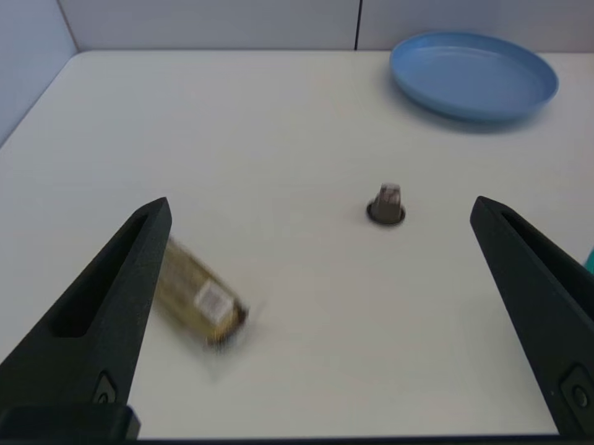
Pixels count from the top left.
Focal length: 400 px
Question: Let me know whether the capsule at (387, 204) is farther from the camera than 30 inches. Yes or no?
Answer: no

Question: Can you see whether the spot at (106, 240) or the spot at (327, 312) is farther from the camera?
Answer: the spot at (106, 240)

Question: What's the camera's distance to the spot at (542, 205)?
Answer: roughly 14.5 inches

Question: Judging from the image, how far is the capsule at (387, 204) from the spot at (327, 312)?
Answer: roughly 4.3 inches

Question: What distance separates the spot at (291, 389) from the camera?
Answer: roughly 10.2 inches

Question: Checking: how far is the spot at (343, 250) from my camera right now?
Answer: roughly 13.1 inches

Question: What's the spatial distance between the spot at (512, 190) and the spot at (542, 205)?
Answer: roughly 1.1 inches

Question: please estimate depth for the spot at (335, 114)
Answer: roughly 18.3 inches

